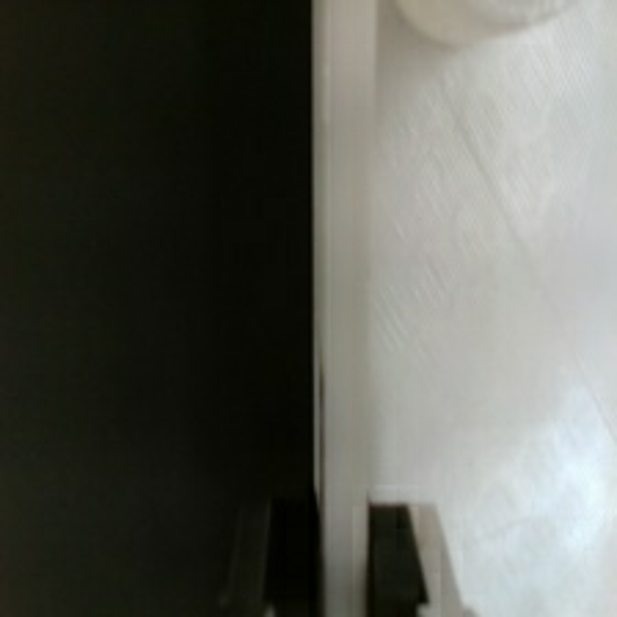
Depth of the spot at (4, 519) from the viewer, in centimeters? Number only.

11.5

